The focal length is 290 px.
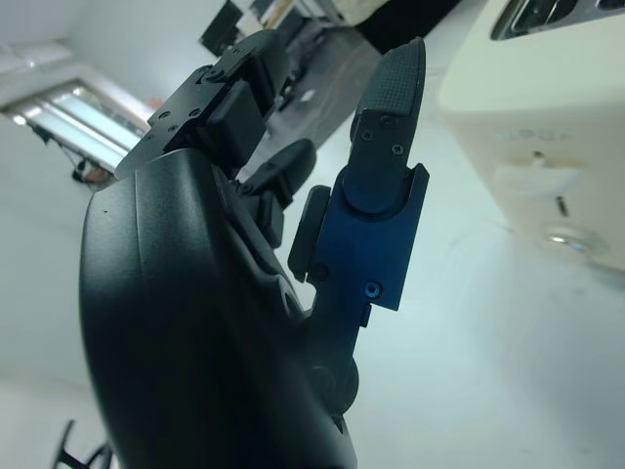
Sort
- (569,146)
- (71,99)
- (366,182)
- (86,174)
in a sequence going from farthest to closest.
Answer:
(71,99)
(86,174)
(569,146)
(366,182)

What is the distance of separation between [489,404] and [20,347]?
81.93 inches

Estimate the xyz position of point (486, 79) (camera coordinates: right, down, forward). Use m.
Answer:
(0.097, -0.079, 0.154)

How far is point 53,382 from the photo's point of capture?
55.46 inches

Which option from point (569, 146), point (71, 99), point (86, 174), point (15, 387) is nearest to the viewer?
point (569, 146)

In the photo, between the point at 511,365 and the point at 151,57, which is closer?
the point at 511,365

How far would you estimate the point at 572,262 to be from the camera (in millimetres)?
216

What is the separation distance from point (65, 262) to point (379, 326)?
7.523 ft

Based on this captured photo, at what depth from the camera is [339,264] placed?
77mm

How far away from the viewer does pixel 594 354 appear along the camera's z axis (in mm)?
183

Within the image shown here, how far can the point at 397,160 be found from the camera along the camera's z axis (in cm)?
7.9

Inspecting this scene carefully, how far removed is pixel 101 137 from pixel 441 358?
4.166m

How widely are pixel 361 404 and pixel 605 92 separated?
284 mm

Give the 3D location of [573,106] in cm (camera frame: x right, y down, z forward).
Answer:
(11.1, -5.0, 11.7)

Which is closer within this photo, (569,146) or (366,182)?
(366,182)

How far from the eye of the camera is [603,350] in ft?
0.592

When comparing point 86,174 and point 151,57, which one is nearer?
point 86,174

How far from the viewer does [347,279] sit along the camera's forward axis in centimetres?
7.7

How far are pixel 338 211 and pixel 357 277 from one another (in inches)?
0.73

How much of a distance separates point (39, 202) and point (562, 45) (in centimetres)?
284.5

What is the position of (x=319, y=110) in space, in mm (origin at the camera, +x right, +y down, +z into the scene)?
(130, -1025, 2562)

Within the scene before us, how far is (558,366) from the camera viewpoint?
0.634 ft

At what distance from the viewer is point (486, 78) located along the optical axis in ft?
0.507
